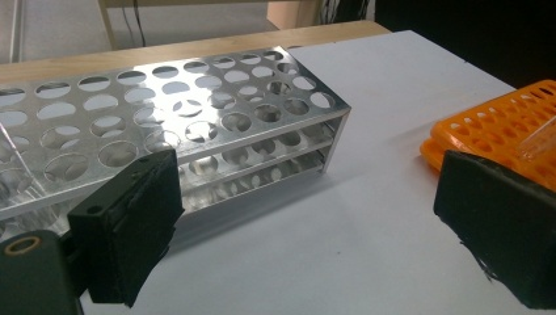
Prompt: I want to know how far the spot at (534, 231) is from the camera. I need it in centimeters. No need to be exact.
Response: 6

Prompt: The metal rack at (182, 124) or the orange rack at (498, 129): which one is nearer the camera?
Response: metal rack

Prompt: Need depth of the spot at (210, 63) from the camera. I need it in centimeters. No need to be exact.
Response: 23

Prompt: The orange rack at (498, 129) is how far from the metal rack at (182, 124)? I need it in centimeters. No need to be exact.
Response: 28

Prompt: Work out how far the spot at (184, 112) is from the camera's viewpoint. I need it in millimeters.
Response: 181

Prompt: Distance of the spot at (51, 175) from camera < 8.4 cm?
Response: Nope

